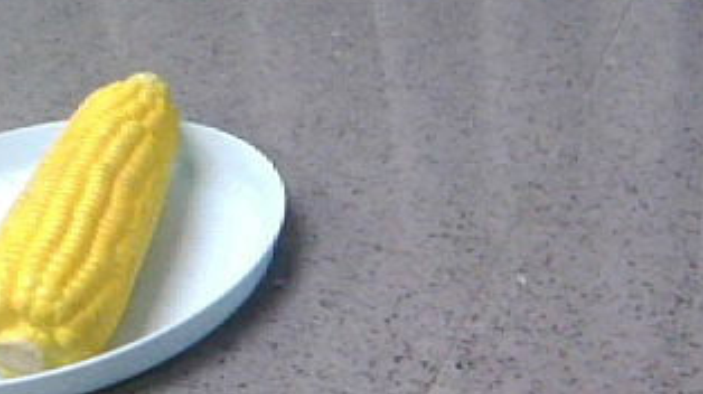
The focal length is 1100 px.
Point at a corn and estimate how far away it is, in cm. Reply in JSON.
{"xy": [45, 294], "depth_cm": 36.3}
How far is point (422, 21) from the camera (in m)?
0.64
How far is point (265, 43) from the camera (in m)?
0.62
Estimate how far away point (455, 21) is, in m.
0.64
